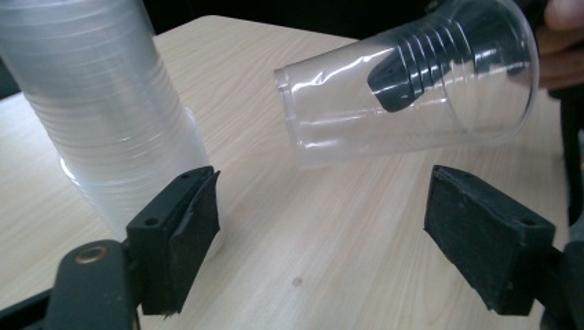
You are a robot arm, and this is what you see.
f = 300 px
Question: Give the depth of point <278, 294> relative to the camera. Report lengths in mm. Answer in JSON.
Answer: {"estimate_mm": 191}

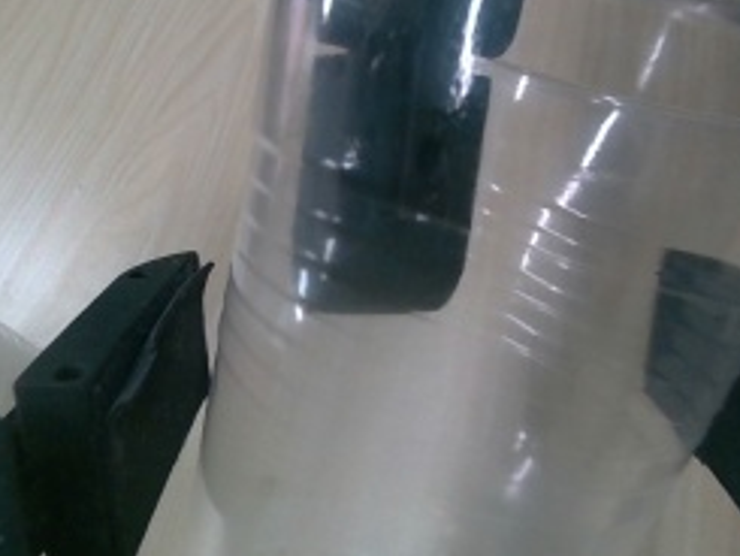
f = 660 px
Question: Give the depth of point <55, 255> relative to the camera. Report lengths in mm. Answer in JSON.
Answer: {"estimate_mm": 253}

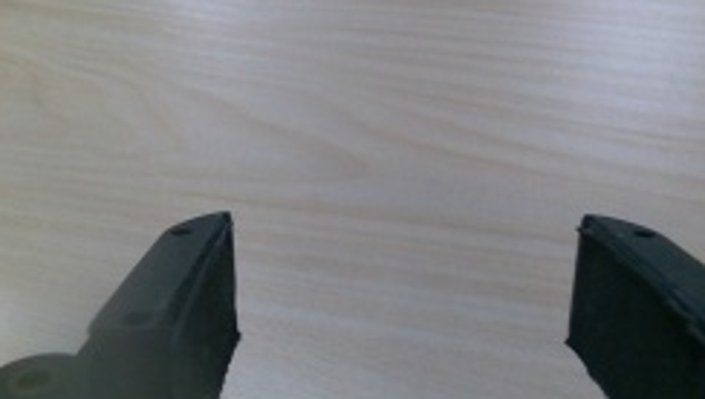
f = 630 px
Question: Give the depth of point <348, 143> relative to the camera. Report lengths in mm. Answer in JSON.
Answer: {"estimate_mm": 184}

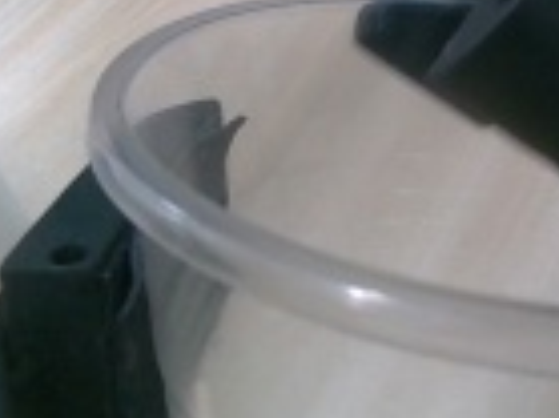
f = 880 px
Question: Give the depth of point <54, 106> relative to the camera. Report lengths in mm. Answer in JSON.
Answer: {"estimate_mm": 251}

